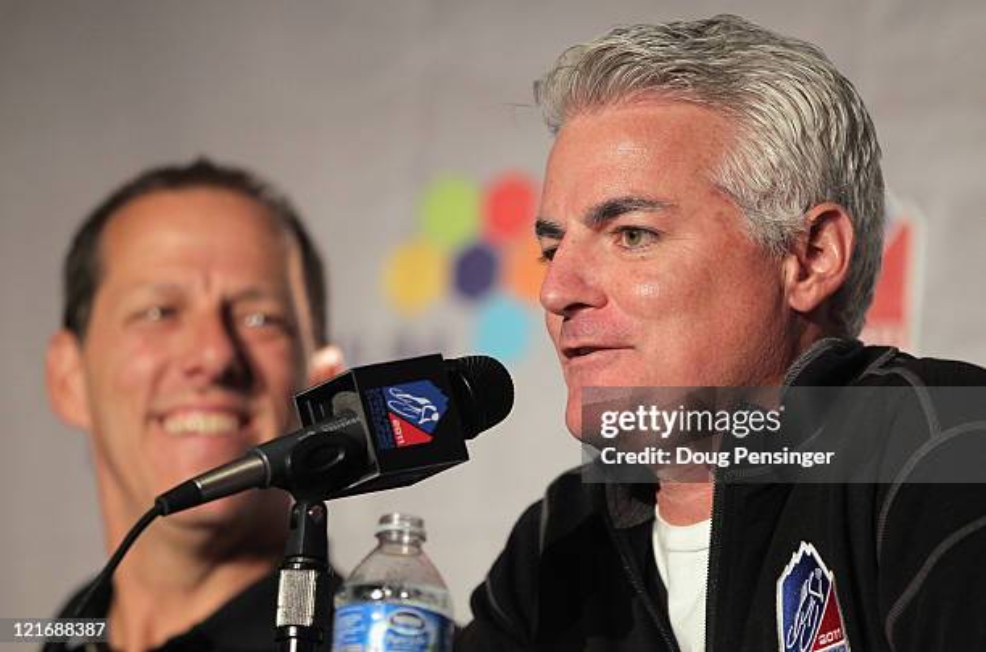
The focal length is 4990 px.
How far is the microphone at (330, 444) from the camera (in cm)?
263.8
